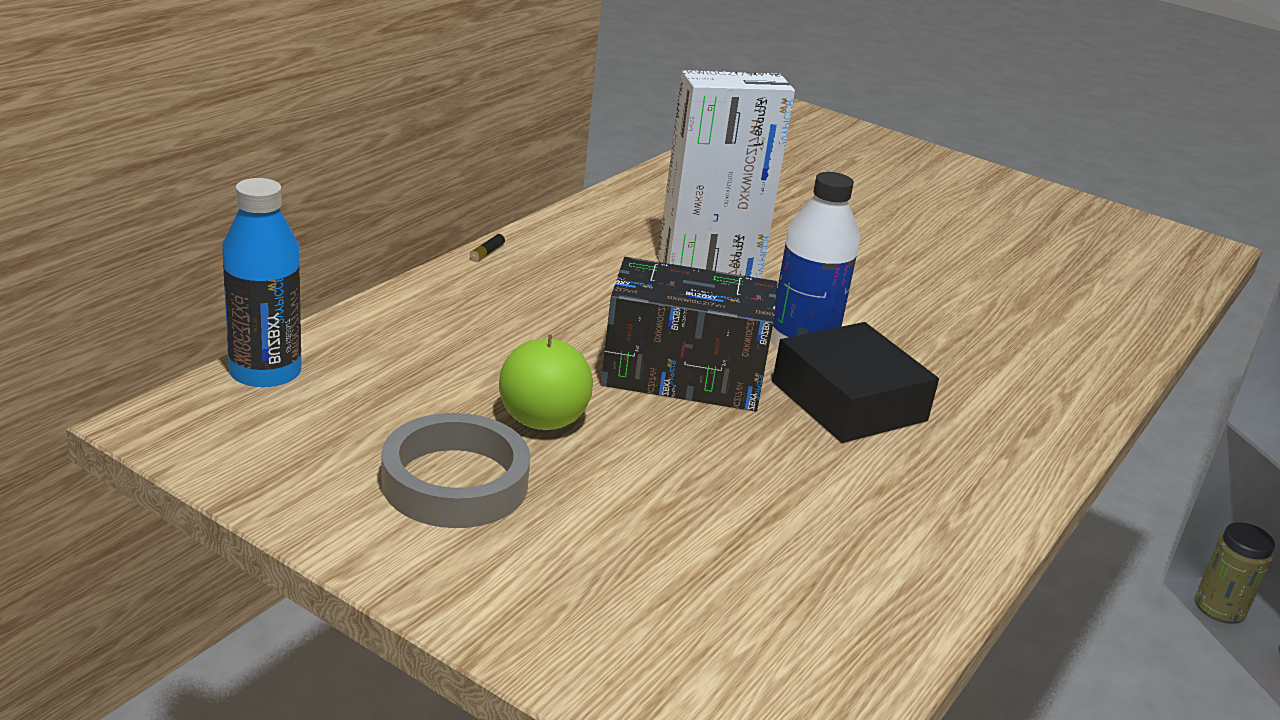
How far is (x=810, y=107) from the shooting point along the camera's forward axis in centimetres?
163.9

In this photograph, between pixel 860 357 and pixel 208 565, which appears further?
pixel 208 565

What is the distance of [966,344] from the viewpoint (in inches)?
45.63

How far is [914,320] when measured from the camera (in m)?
1.187

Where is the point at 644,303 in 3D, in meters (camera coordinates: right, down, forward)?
(0.003, -0.042, 0.994)

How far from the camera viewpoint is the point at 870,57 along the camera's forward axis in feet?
12.910

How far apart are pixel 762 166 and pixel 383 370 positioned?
0.376 m

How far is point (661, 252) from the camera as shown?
1218 millimetres

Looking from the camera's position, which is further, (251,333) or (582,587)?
(251,333)

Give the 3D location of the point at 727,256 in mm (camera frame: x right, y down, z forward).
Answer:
(78, -93, 1201)

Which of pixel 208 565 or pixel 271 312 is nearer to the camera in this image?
pixel 271 312

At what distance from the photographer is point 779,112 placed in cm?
113.8

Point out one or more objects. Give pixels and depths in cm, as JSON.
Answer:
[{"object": "box", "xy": [689, 333], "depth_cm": 100.1}]

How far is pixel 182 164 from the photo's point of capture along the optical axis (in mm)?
1298

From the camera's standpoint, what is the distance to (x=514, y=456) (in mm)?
901

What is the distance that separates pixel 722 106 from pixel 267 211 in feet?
1.302

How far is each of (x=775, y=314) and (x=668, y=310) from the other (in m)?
0.149

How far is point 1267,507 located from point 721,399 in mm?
1213
